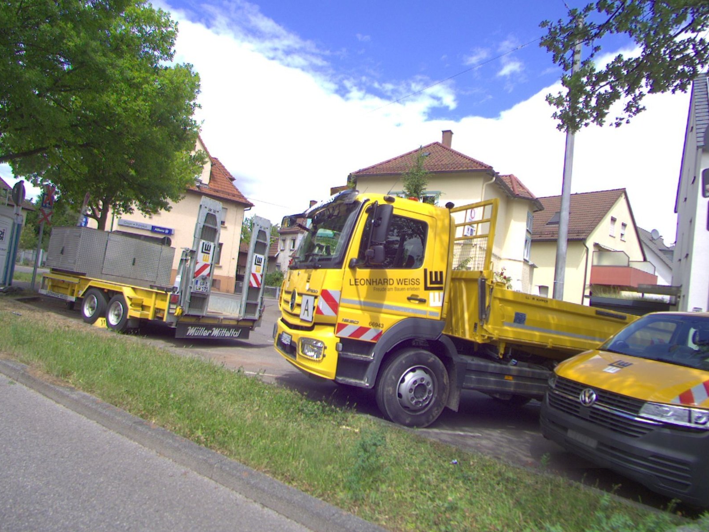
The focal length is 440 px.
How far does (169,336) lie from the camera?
31.7 feet

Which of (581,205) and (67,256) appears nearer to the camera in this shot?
(67,256)

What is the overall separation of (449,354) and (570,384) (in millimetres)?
1514

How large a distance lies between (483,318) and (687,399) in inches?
91.7

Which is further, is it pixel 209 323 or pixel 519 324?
pixel 209 323

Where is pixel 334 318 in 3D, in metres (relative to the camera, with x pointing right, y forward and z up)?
(-0.24, 5.21, -0.61)

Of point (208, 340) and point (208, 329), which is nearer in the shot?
point (208, 329)

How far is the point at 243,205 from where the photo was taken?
38.1 metres

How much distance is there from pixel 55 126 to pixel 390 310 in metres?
9.15

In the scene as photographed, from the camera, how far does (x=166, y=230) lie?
34472 millimetres

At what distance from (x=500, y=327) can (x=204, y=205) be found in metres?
34.7

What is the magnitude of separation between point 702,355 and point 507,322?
7.57ft

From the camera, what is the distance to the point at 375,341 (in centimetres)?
509

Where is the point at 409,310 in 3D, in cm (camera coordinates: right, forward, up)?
(66, 524, -52)

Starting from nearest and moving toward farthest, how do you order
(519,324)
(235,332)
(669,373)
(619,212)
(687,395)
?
(687,395)
(669,373)
(519,324)
(235,332)
(619,212)

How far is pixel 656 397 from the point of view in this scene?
3764 mm

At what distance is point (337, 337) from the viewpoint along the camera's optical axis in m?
5.03

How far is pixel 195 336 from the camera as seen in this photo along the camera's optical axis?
8712 millimetres

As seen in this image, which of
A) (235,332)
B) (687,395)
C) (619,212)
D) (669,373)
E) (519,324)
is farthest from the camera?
(619,212)

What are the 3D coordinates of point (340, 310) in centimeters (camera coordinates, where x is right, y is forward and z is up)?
(-16, 508, -50)

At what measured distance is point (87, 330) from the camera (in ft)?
26.3

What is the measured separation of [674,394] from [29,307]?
38.4 feet

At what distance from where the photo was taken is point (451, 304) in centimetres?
627
